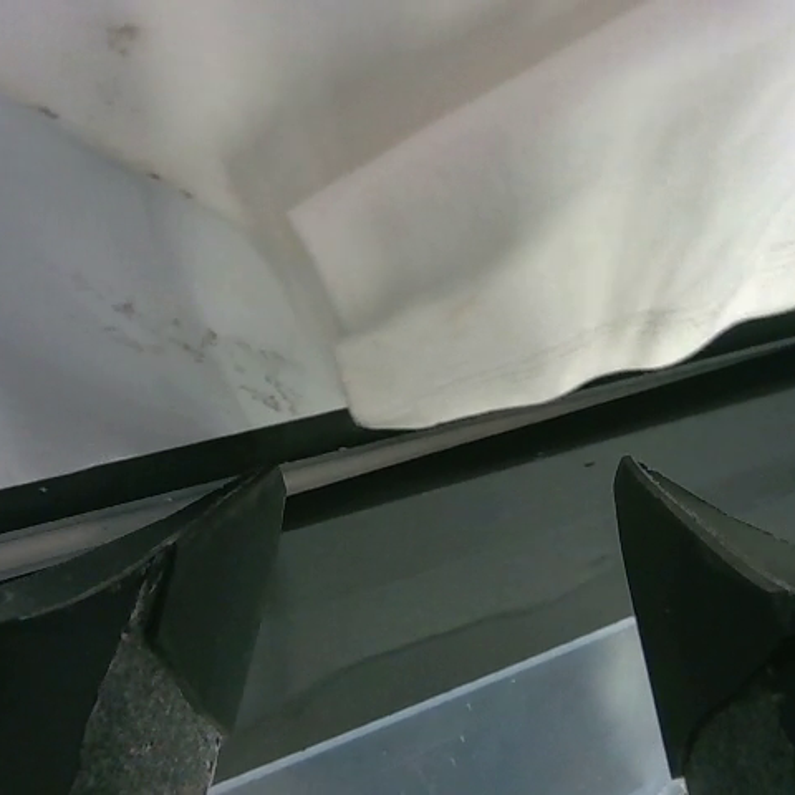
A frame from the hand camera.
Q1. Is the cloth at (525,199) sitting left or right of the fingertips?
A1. Compared with the jaws, the cloth at (525,199) is off to the right.

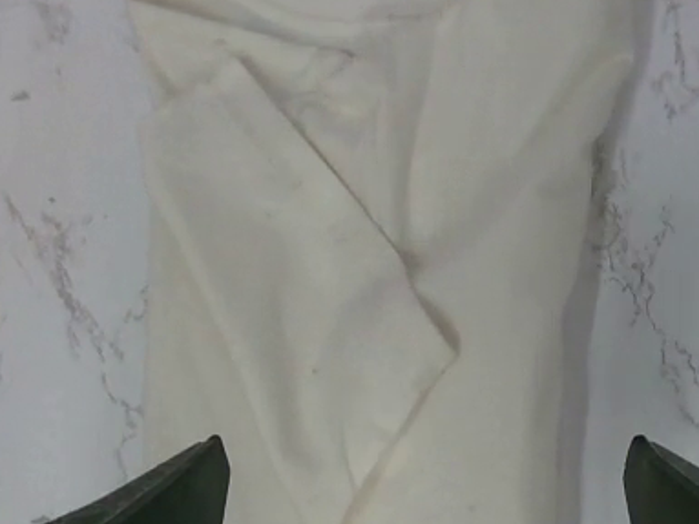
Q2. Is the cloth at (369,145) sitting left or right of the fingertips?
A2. Compared with the jaws, the cloth at (369,145) is off to the left.

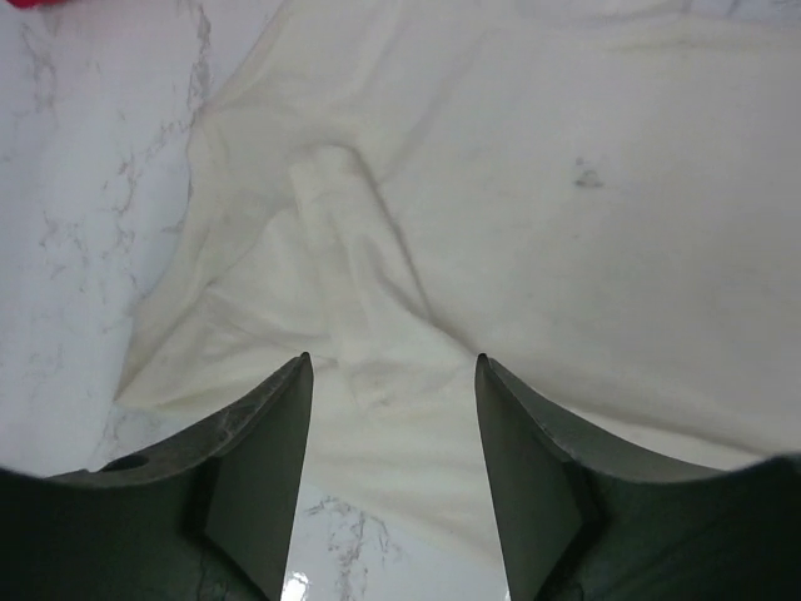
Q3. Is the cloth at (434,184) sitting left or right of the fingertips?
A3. Compared with the jaws, the cloth at (434,184) is off to the right.

